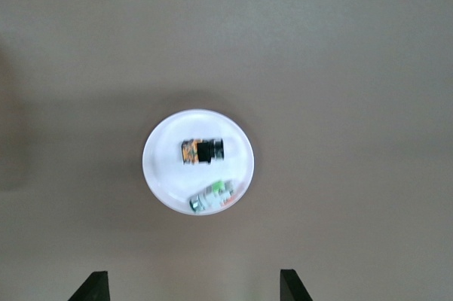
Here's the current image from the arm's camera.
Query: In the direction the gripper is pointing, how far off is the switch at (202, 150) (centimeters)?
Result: 31.7 centimeters
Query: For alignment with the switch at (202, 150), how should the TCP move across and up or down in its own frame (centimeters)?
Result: 0.4 centimeters left, 5.4 centimeters up
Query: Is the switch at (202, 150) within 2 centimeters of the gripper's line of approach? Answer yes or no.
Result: No
